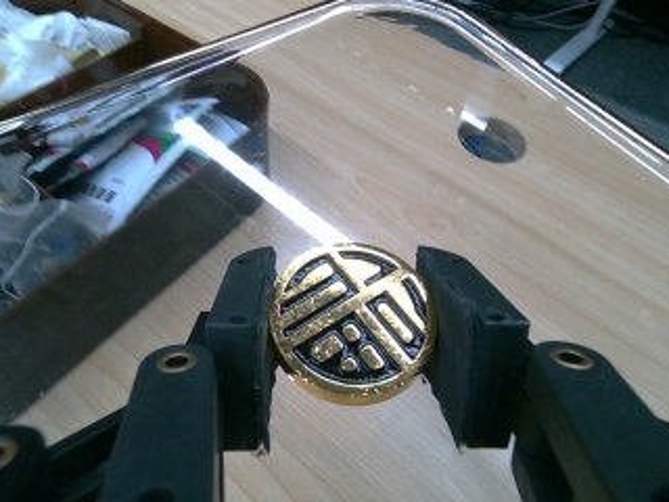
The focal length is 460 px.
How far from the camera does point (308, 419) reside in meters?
0.214

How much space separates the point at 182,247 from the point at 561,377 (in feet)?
0.677

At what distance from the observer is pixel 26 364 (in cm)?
18.5

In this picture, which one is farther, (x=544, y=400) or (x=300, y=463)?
(x=300, y=463)

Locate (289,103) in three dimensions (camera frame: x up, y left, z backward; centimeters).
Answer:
(11.2, 3.5, -34.4)

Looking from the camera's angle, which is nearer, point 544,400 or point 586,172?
point 544,400

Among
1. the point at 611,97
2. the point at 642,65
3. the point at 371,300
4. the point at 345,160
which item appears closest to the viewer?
the point at 371,300

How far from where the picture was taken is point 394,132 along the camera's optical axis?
1.104 ft

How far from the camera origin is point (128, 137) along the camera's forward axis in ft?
0.802

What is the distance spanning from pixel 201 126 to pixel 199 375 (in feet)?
0.693

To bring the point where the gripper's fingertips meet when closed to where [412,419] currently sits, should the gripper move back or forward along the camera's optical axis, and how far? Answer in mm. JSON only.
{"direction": "forward", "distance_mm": 107}

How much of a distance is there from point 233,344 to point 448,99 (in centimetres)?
33.9

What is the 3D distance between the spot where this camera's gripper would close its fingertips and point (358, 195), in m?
0.191

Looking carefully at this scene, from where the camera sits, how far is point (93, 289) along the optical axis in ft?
0.640

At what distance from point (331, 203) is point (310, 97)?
10.8 centimetres

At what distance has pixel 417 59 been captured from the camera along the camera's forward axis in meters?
0.392

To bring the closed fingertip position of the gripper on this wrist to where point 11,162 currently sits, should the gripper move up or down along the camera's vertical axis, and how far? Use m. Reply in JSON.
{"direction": "up", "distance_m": 0.053}

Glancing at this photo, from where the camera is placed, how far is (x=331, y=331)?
91mm

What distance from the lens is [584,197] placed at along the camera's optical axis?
31.7 cm

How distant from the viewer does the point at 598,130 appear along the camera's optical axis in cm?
35.9

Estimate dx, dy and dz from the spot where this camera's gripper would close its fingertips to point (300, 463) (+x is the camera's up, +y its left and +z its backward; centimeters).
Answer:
(-8.7, 1.7, -9.0)

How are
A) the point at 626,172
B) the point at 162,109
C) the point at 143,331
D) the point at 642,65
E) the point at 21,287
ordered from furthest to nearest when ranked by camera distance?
the point at 642,65 > the point at 626,172 > the point at 162,109 > the point at 143,331 > the point at 21,287

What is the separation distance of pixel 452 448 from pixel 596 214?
0.191 m

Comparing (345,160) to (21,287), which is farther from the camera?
(345,160)

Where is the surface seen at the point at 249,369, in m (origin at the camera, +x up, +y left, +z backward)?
(-0.019, 0.014, -0.073)

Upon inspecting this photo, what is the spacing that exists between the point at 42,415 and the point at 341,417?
139mm

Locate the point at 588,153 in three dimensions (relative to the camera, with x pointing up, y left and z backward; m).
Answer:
(0.071, -0.185, -0.344)
